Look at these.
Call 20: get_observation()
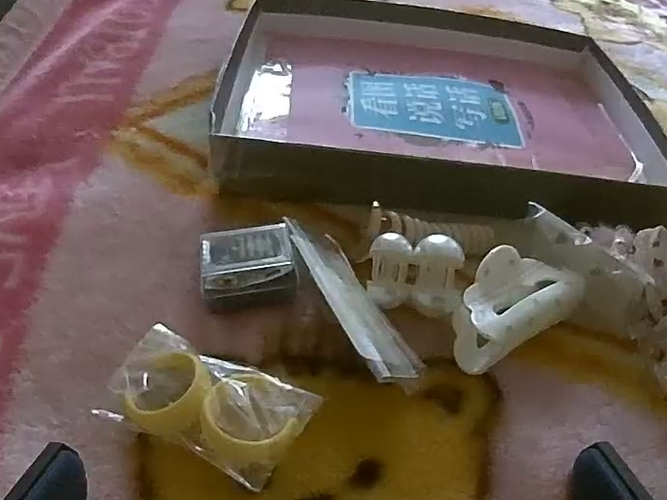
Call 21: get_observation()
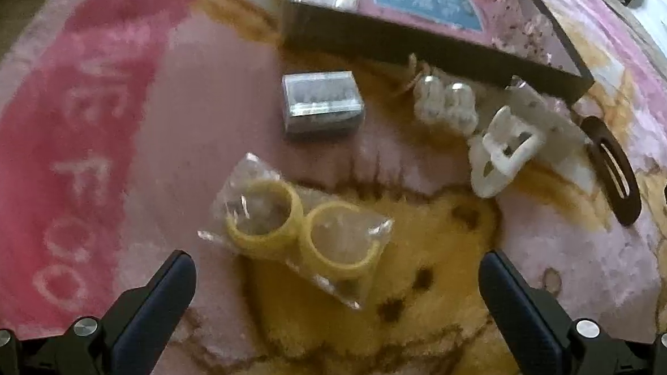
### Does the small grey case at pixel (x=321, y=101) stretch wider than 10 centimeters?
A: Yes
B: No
B

